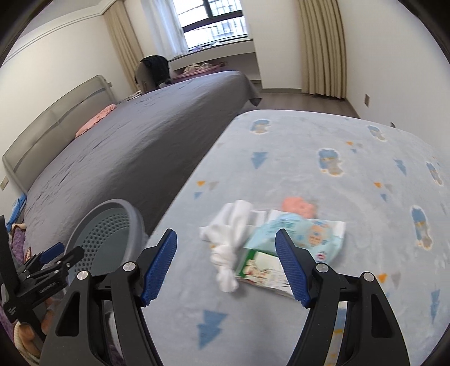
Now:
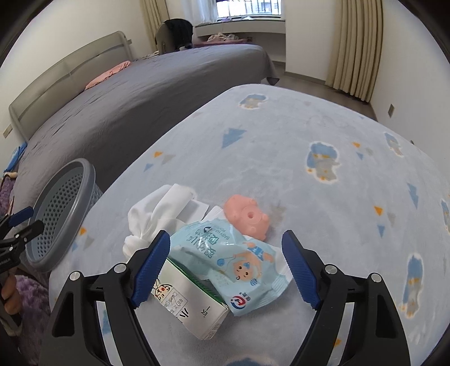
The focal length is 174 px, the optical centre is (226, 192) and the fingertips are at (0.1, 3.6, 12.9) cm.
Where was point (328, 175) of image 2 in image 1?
[337, 171]
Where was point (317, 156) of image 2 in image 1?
[325, 159]
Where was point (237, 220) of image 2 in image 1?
[296, 211]
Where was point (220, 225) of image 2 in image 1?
[290, 216]
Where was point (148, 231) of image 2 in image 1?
[231, 238]
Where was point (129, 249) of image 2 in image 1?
[221, 256]
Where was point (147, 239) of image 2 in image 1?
[234, 244]
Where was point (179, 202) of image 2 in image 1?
[246, 213]
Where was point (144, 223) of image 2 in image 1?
[228, 233]
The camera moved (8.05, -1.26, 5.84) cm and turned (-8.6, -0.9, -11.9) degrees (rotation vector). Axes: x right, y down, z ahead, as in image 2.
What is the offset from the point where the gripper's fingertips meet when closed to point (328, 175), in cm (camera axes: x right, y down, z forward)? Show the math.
Match in image 1: (337, 171)
Lens distortion: too large to triangulate
Estimated depth ≈ 20.6 cm
Right of the camera ≈ 13.9 cm
Down from the camera ≈ -2.3 cm
From the fingertips = (right, down, depth) - fingertips = (13.9, -2.3, 20.6) - (0.1, 3.6, 12.9) = (13.8, -5.9, 7.7) cm
Between the fingers? no
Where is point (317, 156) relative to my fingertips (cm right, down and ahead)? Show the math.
Match in image 1: (325, 159)
Lens distortion: too large to triangulate
Estimated depth ≈ 22.8 cm
Right of the camera ≈ 13.7 cm
Down from the camera ≈ -5.4 cm
From the fingertips = (right, down, depth) - fingertips = (13.7, -5.4, 22.8) - (0.1, 3.6, 12.9) = (13.6, -9.0, 9.9) cm
Between the fingers? no
